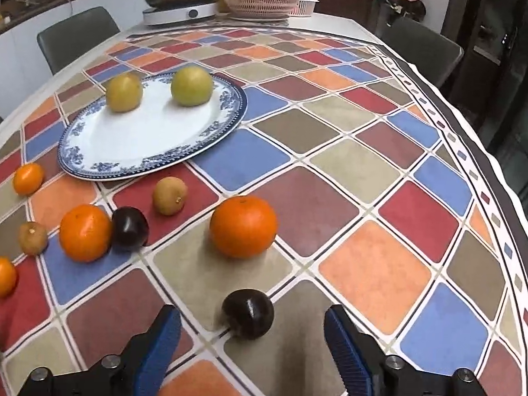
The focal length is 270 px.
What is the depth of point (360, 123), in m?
0.268
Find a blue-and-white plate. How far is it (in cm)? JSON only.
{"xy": [105, 144], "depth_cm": 23.7}
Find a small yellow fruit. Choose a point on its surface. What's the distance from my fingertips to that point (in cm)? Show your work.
Where the fingertips would meet: pixel (254, 310), depth ≈ 12.9 cm
Small yellow fruit: pixel (170, 191), depth ≈ 17.5 cm
Forward = object depth − fingertip depth = 17.5 − 12.9 = 4.6 cm
Right of the fingertips ≈ -5.7 cm
Down from the fingertips ≈ -6.7 cm
Total distance = √(forward² + right² + down²) = √(4.6² + (-5.7)² + (-6.7)²) = 9.9 cm
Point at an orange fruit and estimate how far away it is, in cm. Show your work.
Location: (244, 222)
Edges: (209, 226), (277, 226)
Size in pixels = 277 − 209 = 68 px
Physical size ≈ 3.9 cm
Distance = focal length × physical size / size in pixels = 270 × 3.9 / 68 = 15.5 cm
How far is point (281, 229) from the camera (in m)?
0.185
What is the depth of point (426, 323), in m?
0.146
